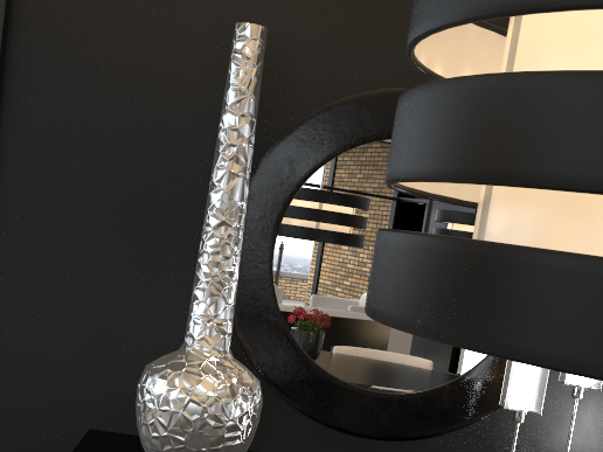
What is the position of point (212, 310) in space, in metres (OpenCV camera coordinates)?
(-0.24, 0.22, 2.72)

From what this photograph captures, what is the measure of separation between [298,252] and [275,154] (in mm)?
301

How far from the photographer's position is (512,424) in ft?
10.5

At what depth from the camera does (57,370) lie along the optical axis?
313 cm

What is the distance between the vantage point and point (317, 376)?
314 centimetres

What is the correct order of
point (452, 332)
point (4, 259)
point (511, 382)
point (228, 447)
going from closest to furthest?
point (452, 332)
point (228, 447)
point (511, 382)
point (4, 259)

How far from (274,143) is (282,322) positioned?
0.54 meters

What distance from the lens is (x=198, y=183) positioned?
3.15m

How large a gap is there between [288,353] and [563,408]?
886 mm

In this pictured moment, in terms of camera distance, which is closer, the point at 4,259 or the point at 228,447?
the point at 228,447

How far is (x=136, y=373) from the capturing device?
3138mm

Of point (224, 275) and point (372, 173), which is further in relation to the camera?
point (372, 173)

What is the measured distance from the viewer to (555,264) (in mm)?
571

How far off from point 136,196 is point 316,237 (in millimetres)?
557

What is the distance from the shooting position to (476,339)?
60 cm

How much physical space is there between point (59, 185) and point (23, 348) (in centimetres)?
51

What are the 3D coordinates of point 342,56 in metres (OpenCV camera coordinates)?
(0.12, -0.50, 3.17)

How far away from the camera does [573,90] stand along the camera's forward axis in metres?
0.58

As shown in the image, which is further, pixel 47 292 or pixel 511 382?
pixel 47 292

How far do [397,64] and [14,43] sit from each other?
1137 mm

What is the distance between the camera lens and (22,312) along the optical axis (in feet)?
10.2

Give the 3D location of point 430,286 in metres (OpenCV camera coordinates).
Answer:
(0.08, 0.04, 0.64)

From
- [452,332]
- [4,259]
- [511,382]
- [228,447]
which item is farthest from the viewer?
[4,259]
